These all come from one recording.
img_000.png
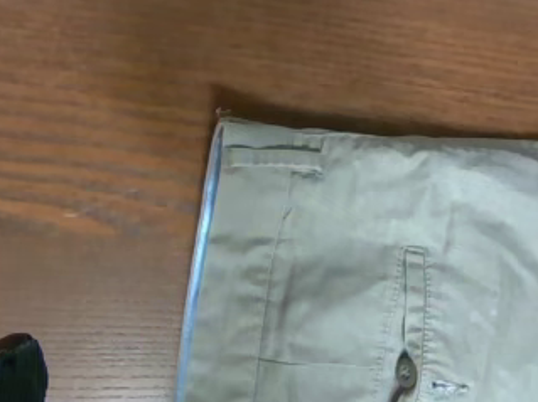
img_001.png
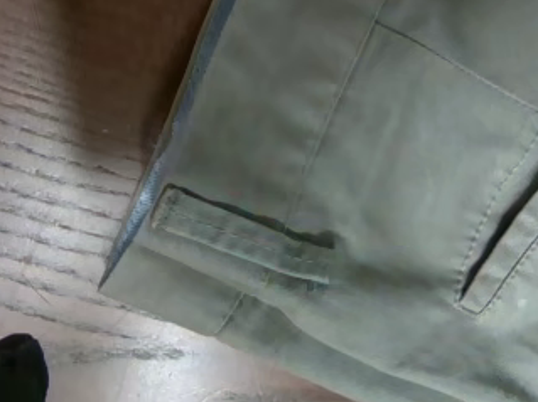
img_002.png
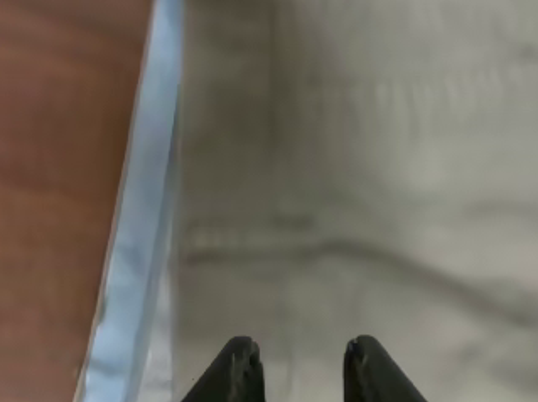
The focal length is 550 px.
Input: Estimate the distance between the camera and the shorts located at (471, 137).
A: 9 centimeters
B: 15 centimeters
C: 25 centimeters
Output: C
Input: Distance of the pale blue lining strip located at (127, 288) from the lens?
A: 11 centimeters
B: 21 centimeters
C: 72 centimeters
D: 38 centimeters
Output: B
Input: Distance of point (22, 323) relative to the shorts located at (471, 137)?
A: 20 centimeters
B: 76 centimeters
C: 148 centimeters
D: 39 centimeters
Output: A
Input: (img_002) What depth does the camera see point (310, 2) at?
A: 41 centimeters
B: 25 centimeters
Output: B
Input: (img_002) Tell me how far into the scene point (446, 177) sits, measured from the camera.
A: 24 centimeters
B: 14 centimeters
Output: A
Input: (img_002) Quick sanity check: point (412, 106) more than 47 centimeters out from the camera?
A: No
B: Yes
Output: A
